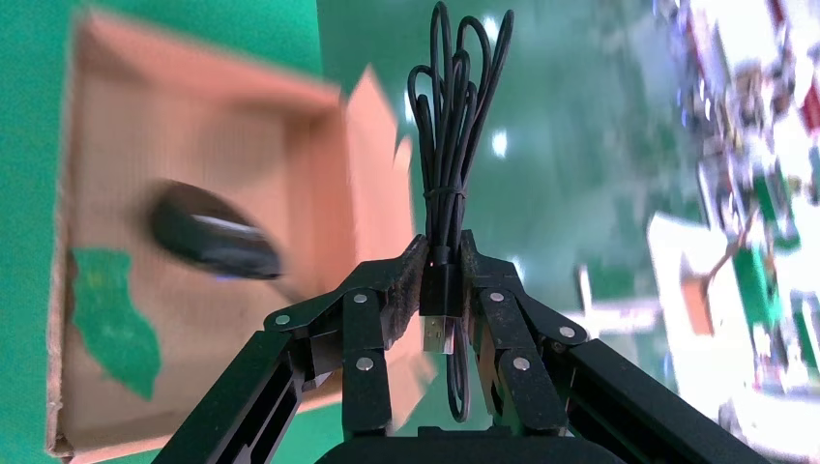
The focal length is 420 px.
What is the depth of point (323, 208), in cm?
36.3
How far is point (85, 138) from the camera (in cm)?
26.3
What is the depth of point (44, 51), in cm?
25.9
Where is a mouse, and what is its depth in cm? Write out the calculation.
Pixel: (200, 227)
Edge pixels: (153, 204), (281, 268)
Apparent size = sqrt((281 - 153)^2 + (268 - 204)^2) = 143 px
True size: about 9.1 cm
Distance from the camera = focal length * true size / apparent size = 420 * 9.1 / 143 = 26.7 cm
